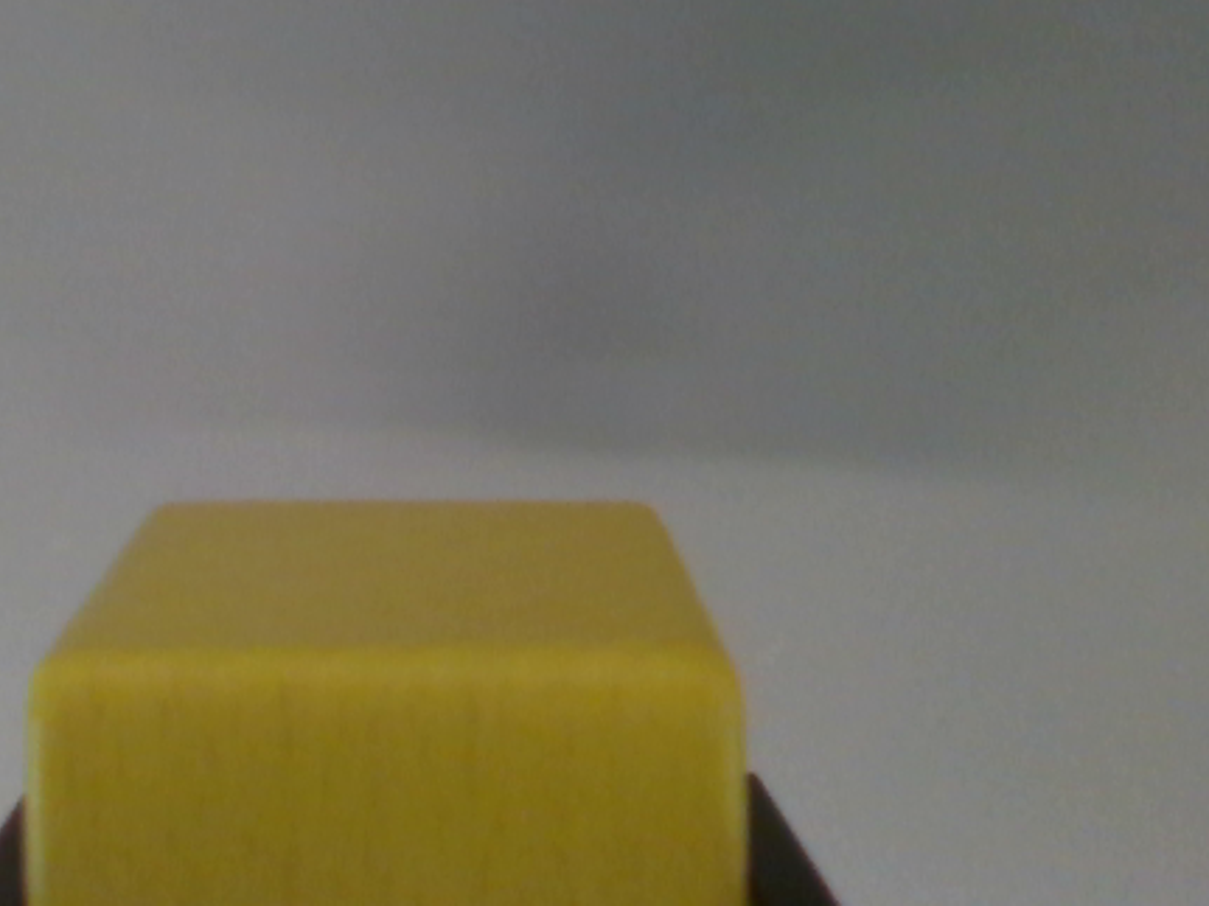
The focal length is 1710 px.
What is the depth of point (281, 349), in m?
0.21
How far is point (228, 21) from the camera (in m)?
0.20
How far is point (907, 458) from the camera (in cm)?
20.6
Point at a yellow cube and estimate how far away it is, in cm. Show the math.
Position in the image: (304, 702)
Opposite edges: (32, 704), (739, 704)
Size in pixels = 739 − 32 = 707 px
Real size ≈ 4.0 cm
Depth = focal length × real size / size in pixels = 1710 × 4.0 / 707 = 9.7 cm
